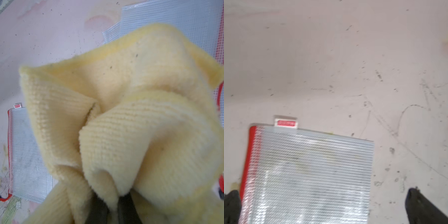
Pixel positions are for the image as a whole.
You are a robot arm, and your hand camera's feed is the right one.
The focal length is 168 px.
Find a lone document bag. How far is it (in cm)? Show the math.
Location: (307, 179)
Endpoints: (241, 187), (369, 200)
Size in the image = sqrt((369 - 241)^2 + (200 - 187)^2) = 129 px
Physical size ≈ 17.6 cm
Depth = focal length * physical size / size in the image = 168 * 17.6 / 129 = 22.9 cm
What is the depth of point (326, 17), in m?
0.27
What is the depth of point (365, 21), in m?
0.28
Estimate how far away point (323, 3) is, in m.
0.27
